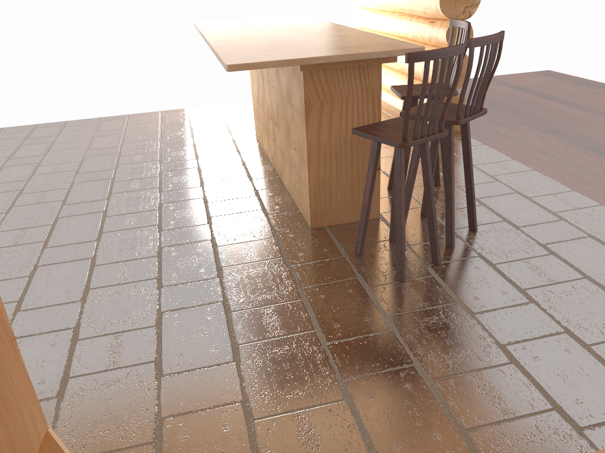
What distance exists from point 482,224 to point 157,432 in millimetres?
2610

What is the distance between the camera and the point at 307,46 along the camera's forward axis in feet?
11.1

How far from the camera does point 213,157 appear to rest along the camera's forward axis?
545cm

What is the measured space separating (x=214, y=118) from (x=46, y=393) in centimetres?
500

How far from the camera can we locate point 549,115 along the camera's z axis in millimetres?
6206

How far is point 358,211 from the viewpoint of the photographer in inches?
152

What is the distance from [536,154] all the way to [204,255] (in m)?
3.38

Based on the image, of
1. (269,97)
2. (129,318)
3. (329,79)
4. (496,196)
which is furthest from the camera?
(269,97)

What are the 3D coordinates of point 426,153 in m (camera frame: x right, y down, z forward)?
(0.71, -0.42, 3.00)

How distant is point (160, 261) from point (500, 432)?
7.60 ft

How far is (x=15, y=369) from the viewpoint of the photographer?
2.29 ft

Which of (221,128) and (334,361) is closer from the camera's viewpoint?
(334,361)

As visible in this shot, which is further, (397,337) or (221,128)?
(221,128)

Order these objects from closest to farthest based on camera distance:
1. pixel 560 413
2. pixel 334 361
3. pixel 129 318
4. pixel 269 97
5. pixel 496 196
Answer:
1. pixel 560 413
2. pixel 334 361
3. pixel 129 318
4. pixel 496 196
5. pixel 269 97

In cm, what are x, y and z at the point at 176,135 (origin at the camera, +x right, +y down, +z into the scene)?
(-150, -109, 627)

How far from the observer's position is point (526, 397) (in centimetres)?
226

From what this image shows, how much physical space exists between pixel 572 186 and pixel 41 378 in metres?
4.03

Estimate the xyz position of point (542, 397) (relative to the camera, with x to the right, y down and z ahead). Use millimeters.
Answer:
(1028, 737, 2249)

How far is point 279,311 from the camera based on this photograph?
9.58ft

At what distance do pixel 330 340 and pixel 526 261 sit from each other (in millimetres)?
1434

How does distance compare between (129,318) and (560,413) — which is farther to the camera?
(129,318)

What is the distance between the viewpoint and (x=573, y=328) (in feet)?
8.70

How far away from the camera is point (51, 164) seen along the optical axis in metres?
5.54
